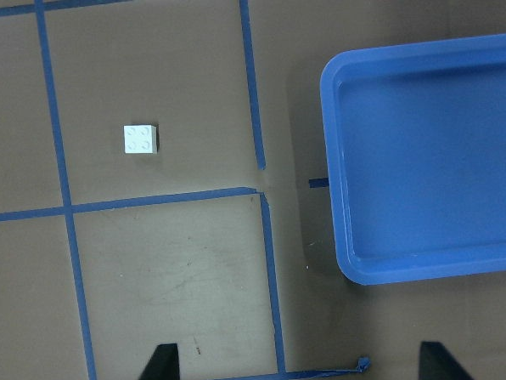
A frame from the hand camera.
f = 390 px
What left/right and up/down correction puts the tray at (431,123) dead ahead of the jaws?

Slide 18.1 centimetres right and 12.2 centimetres up.

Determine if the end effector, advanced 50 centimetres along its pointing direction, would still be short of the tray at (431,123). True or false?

False

